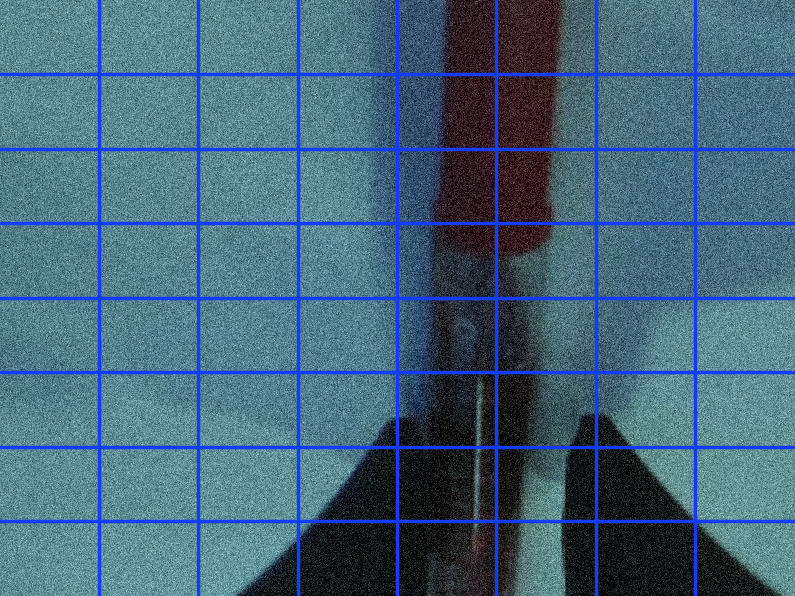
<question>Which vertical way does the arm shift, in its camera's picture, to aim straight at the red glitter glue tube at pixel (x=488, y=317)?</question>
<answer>Up</answer>
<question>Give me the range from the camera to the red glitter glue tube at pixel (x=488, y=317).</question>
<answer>Around 10.2 cm</answer>
